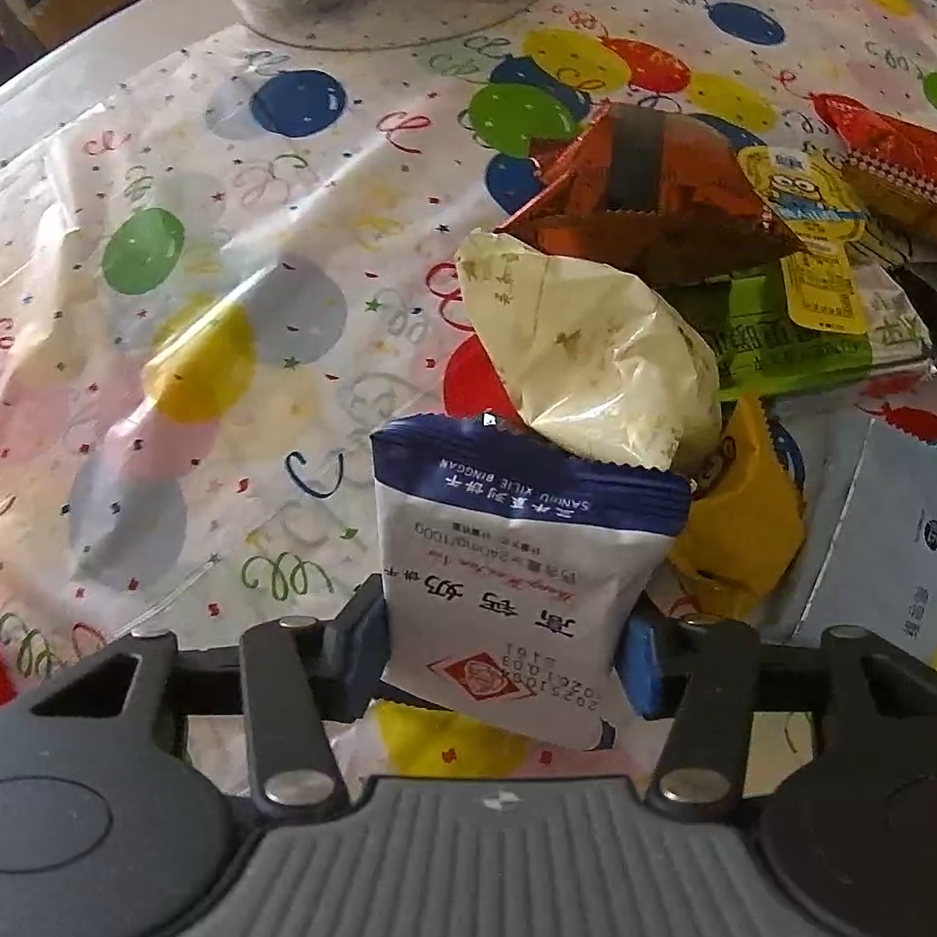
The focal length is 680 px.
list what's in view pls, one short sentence A gripper, several wrapped snack packets in various colours and a balloon-print tablecloth.
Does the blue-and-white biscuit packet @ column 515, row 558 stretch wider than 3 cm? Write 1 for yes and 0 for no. 1
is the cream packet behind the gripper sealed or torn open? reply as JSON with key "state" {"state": "sealed"}
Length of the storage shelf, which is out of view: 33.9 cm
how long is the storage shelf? 33.9 cm
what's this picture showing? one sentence A gripper's blue-padded jaws are around a small packet, with more wrapped snacks lying on a party tablecloth beyond it.
